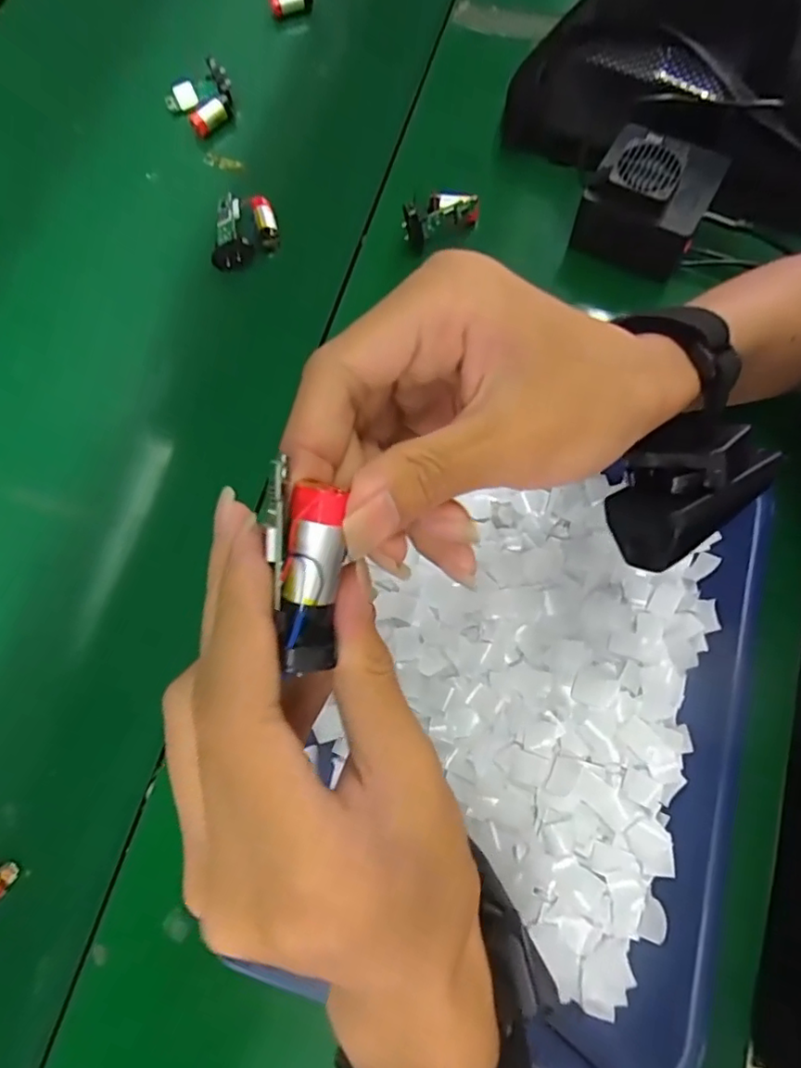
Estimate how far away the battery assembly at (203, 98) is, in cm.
47.2
